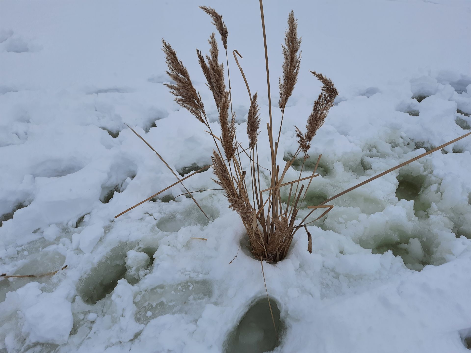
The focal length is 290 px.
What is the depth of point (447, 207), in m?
0.899
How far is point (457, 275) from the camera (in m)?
0.666
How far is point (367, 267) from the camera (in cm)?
73.2
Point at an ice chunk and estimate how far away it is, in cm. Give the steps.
Pixel: (48, 320)
Edge pixels: (30, 340), (66, 300)
Size in pixels = sqrt((66 - 30)^2 + (340 - 300)^2) = 54 px
Real size: about 12.0 cm
Distance from the camera = focal length * real size / size in pixels = 290 * 12.0 / 54 = 64.4 cm
